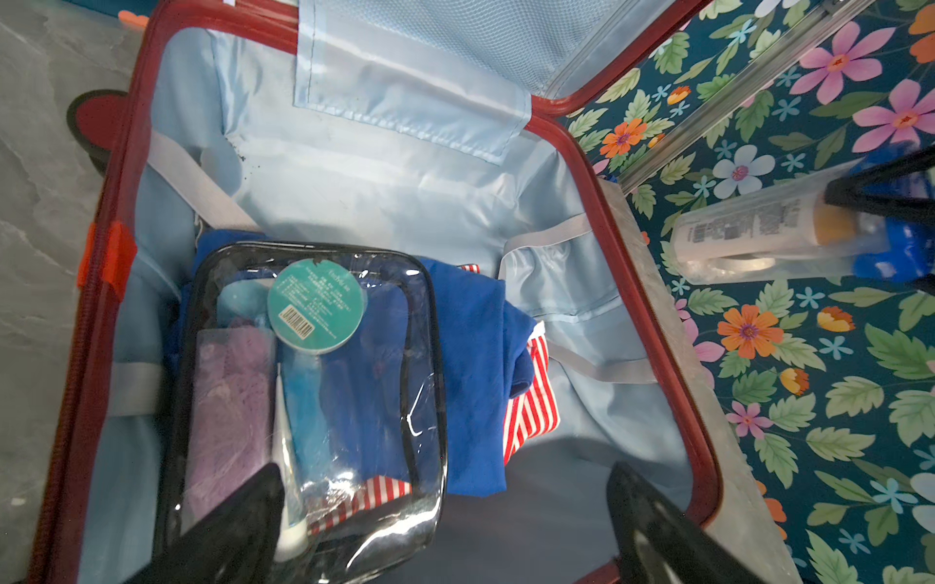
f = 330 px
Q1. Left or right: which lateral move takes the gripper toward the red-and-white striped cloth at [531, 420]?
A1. right

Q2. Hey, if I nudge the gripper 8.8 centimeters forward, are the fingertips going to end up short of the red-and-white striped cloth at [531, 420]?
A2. yep

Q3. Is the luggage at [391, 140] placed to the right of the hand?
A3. nope

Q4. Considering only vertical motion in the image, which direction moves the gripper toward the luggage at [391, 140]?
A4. up

